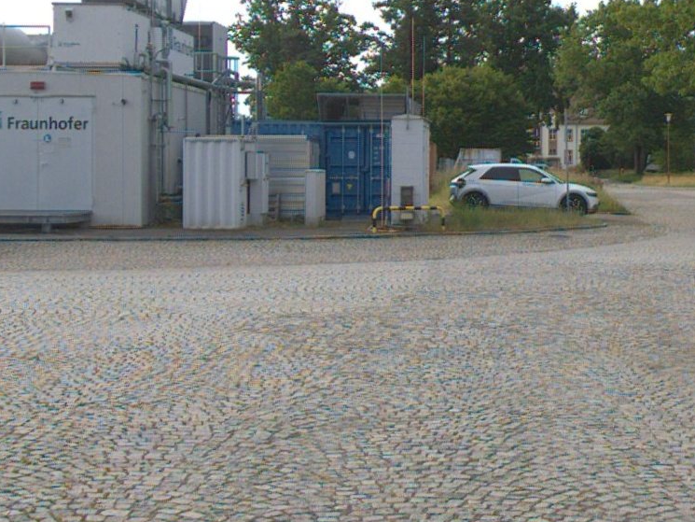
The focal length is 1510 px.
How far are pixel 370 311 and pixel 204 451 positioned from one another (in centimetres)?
799

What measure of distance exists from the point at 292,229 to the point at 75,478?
94.6ft

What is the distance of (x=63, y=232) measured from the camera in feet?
117

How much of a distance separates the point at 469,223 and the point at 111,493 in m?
30.3

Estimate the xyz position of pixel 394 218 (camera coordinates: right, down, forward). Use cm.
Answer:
(115, -99, 3708)

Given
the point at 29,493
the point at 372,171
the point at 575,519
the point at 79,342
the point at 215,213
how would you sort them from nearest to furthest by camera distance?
the point at 575,519 < the point at 29,493 < the point at 79,342 < the point at 215,213 < the point at 372,171

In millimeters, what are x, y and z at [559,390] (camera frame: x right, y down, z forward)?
(1537, 900, 10889)

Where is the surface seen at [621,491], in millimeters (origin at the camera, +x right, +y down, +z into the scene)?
(1341, 1075, 7338)

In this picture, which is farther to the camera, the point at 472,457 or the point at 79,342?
the point at 79,342

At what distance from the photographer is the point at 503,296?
18.8 metres

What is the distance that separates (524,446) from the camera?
8.64 meters

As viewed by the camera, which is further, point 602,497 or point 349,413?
point 349,413

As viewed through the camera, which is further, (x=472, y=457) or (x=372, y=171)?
(x=372, y=171)

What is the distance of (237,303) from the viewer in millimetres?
17247

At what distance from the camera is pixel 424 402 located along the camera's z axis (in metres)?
10.3

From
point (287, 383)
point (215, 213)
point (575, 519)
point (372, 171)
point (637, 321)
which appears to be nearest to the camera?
point (575, 519)

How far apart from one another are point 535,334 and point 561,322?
56.7 inches

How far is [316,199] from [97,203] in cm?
520

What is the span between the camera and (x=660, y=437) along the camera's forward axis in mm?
8904

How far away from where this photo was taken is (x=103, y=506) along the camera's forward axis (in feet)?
23.6

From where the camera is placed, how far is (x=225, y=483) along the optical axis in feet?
25.3

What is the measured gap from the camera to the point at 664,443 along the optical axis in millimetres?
8640

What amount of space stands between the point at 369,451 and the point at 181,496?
1.52 meters
